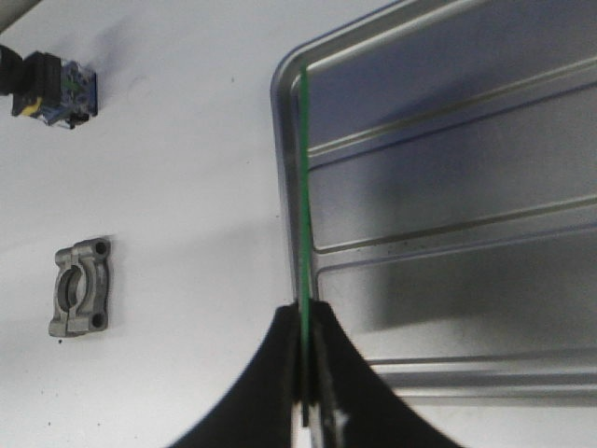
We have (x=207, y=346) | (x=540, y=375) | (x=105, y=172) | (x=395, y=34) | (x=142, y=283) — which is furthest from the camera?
(x=105, y=172)

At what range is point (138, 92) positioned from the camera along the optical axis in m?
0.285

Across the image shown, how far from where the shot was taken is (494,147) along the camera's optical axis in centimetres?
16.4

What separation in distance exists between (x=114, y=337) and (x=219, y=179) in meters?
0.109

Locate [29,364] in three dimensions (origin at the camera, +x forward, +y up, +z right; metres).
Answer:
(0.298, -0.097, -0.171)

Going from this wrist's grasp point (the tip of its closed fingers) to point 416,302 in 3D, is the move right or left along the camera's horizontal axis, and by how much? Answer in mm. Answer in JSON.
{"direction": "right", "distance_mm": 41}

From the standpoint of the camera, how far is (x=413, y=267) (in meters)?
0.171

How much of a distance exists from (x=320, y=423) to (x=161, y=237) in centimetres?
19.4

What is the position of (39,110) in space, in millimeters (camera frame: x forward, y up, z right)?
(281, 62, -155)

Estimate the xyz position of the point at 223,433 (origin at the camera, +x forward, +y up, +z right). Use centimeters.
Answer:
(6.5, -3.1, -1.0)

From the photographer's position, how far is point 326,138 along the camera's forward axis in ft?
0.666

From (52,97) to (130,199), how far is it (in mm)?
79

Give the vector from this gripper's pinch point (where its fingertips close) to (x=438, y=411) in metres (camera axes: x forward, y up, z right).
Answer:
(0.044, -0.037, 0.047)

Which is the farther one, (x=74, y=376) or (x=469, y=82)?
(x=74, y=376)

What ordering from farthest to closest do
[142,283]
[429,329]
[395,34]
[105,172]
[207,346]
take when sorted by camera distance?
[105,172], [142,283], [207,346], [395,34], [429,329]

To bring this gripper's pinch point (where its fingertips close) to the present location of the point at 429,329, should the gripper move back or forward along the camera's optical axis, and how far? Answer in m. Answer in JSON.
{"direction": "forward", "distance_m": 0.048}

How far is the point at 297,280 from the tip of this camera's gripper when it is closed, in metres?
0.081

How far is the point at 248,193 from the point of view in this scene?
22.5 cm

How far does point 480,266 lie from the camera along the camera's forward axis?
15.9 cm

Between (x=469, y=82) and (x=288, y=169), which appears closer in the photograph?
(x=469, y=82)

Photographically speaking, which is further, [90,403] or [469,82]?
[90,403]

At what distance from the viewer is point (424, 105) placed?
18.1cm

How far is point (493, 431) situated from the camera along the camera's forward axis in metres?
0.150

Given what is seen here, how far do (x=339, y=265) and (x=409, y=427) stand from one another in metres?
0.124

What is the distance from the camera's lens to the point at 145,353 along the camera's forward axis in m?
0.243

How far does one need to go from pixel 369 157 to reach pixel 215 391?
0.128m

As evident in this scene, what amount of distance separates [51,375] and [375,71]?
0.845 feet
